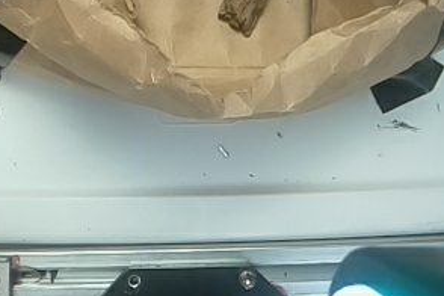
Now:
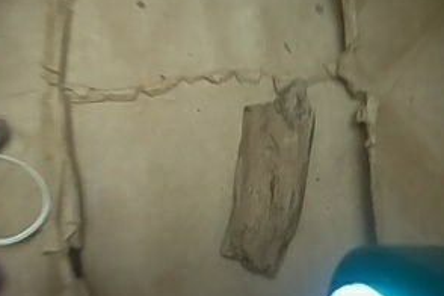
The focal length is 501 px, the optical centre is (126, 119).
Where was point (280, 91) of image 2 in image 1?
out of view
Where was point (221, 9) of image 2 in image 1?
out of view
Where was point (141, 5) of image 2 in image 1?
out of view
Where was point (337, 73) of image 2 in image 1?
out of view
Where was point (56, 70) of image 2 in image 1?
out of view
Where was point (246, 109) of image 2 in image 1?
out of view
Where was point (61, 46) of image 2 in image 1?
out of view
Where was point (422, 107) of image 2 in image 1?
out of view
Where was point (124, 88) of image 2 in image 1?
out of view
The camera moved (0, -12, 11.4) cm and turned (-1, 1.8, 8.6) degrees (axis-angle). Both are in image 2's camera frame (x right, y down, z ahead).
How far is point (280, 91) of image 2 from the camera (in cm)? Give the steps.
Match in image 1: out of view, so can't triangulate
Depth ≈ 17.8 cm
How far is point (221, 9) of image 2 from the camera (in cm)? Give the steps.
Match in image 1: out of view, so can't triangulate
Depth ≈ 18.2 cm
